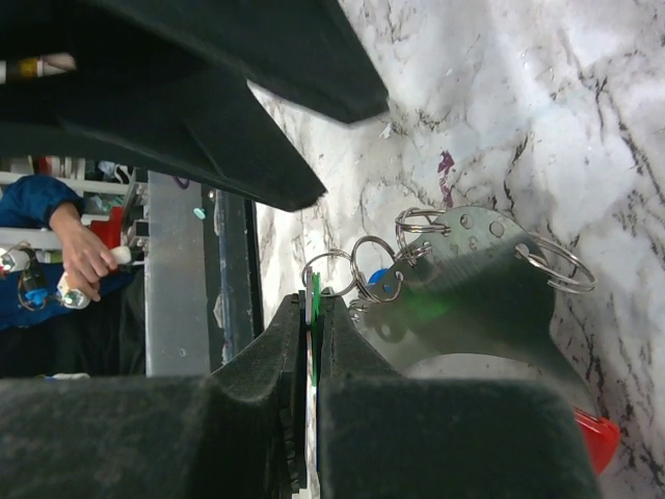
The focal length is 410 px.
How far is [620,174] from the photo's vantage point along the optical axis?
0.12 meters

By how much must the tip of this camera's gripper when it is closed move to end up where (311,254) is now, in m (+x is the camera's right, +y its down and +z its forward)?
(-0.011, -0.018, 0.124)

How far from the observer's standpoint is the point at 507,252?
138 millimetres

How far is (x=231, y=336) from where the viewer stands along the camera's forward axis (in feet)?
1.31

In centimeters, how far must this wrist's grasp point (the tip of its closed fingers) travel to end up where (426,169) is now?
8.2

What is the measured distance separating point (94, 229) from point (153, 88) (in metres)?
1.09

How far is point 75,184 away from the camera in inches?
74.79

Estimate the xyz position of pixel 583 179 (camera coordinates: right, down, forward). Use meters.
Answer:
(0.078, -0.023, 0.127)

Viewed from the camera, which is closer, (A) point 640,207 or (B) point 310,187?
(A) point 640,207

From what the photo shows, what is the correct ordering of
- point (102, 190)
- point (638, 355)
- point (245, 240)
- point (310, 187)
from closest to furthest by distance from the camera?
point (638, 355), point (310, 187), point (245, 240), point (102, 190)

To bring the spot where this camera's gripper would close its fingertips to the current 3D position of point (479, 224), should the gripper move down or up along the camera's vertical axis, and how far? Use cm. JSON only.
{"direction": "up", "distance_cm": 3.0}

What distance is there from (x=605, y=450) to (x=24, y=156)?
0.537 feet

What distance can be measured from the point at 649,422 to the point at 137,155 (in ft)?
0.56

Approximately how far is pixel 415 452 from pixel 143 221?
2.946 feet

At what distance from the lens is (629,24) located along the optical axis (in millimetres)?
118

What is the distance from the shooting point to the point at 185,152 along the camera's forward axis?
0.430 ft

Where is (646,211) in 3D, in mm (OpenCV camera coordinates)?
(87, -11, 113)

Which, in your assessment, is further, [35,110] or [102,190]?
[102,190]

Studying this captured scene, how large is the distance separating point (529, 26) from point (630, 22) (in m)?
0.03

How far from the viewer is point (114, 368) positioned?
1.07 metres

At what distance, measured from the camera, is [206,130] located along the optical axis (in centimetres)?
13.6

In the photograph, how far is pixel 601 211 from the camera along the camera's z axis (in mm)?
123

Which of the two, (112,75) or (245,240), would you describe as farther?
(245,240)

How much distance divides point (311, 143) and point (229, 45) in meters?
0.19

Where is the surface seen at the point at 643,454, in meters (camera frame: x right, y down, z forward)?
(0.086, 0.057, 0.113)

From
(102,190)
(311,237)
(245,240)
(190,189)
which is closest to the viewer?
(311,237)

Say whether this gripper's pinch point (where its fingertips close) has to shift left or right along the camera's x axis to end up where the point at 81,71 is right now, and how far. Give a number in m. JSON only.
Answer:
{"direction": "left", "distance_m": 0.076}
